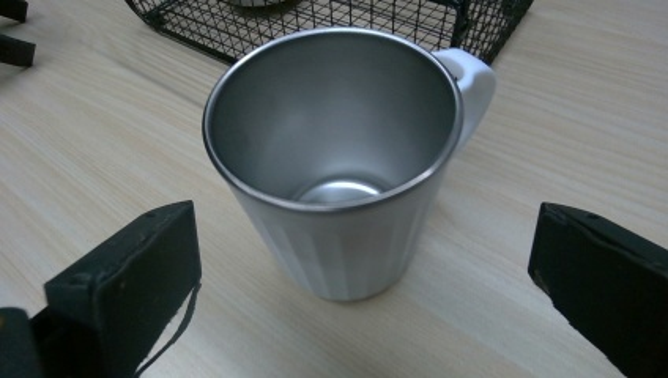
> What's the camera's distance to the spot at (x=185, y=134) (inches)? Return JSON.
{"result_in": 10.0}
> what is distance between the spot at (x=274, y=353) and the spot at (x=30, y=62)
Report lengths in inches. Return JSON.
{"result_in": 13.9}
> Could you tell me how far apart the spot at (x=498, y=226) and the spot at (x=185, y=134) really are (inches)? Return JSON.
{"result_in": 8.7}
